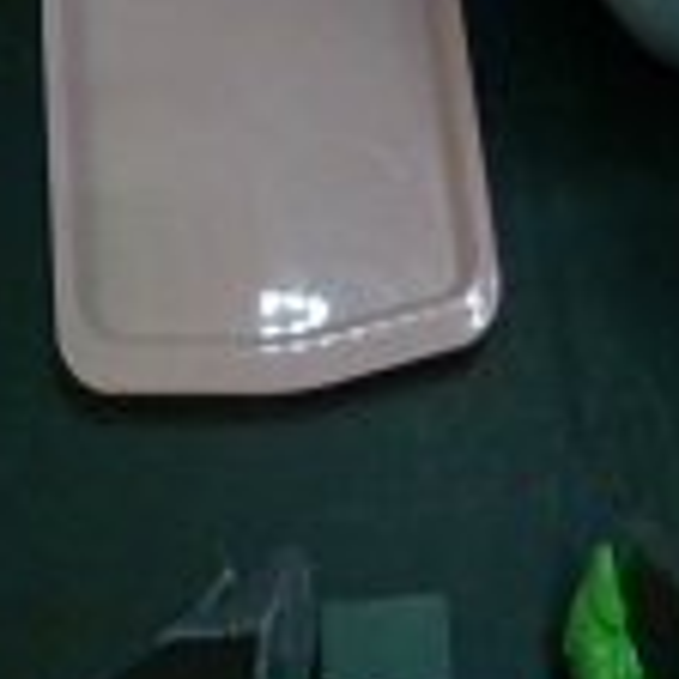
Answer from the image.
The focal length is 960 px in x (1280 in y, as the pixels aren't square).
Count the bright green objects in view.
One
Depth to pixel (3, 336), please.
11.6 in
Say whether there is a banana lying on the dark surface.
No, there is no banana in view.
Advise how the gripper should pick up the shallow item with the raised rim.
Grip it firmly by its raised rim and keep it level while lifting.
